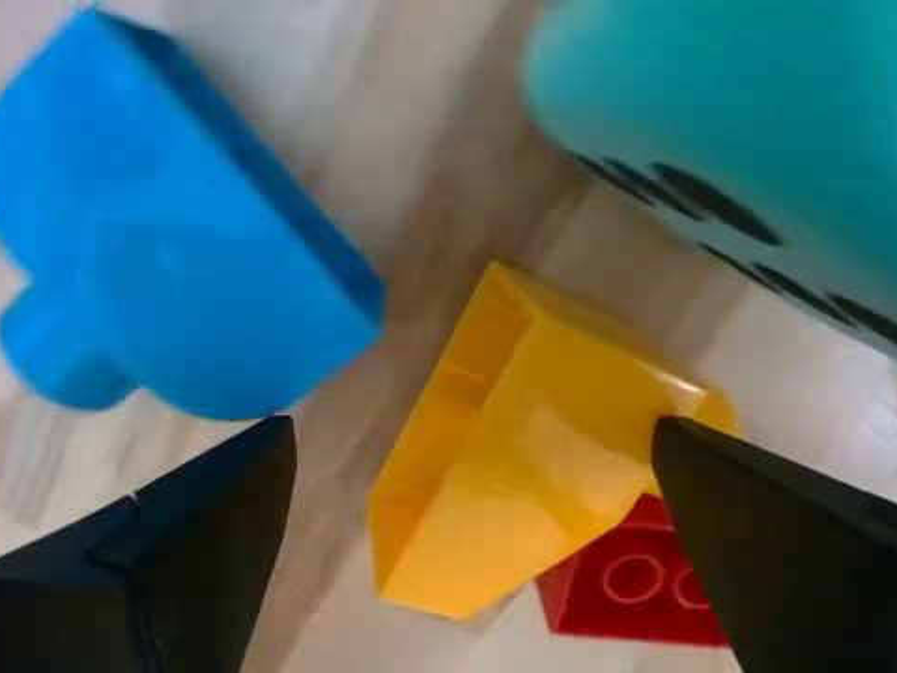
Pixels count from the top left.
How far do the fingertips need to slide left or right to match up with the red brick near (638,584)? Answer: 4 centimeters right.
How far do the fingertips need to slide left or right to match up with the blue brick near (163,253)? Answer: 5 centimeters left.
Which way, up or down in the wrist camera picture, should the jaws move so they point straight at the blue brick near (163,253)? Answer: Up.
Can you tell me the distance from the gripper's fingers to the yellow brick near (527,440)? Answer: 1 centimeter.
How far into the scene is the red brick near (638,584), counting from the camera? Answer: 13 centimeters.
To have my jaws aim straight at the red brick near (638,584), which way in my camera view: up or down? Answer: Down.
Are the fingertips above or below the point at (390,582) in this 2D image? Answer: The fingertips appear above the point at (390,582) in the 2D image.
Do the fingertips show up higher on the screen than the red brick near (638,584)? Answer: Yes.
